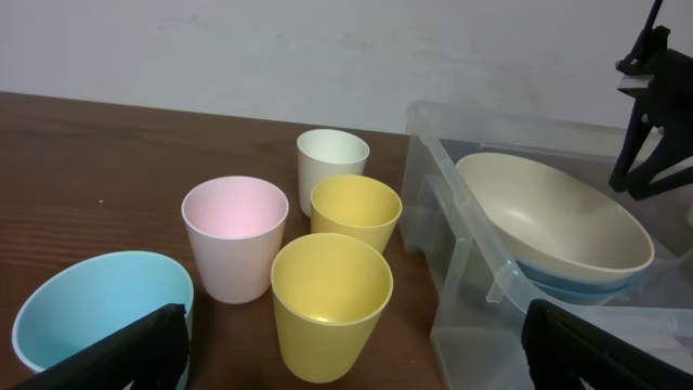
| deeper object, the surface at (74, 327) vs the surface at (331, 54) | The surface at (331, 54) |
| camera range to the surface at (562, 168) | 41.7 cm |
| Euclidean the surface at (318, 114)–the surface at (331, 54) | 9.8 cm |
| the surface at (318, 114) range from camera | 59.2 cm |
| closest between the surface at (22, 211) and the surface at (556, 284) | The surface at (556, 284) |
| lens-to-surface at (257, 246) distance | 24.3 cm |
